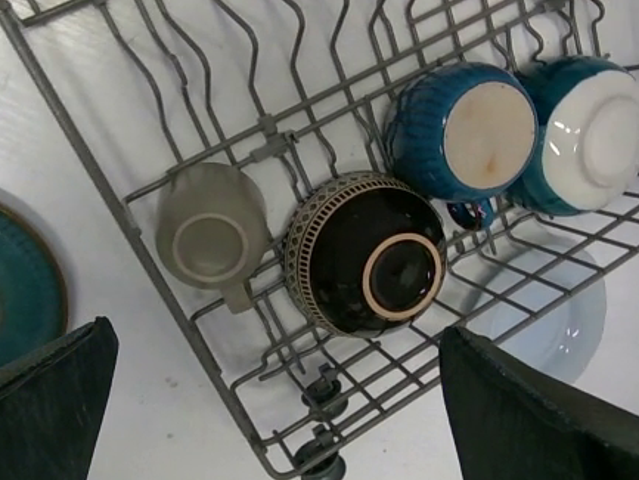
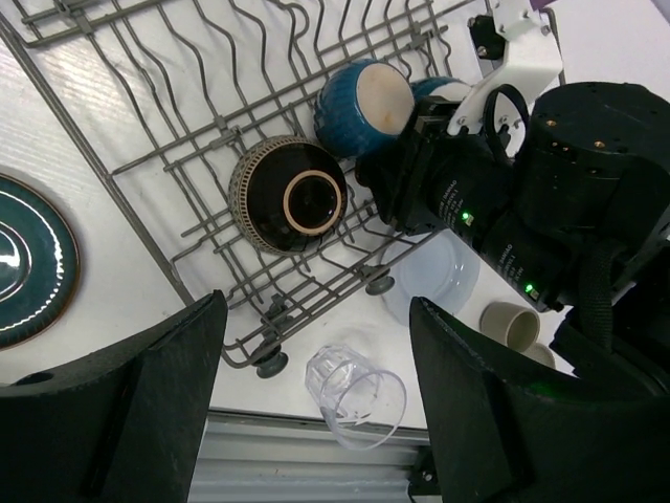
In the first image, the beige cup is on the left.
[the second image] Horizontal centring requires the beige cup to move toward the left.
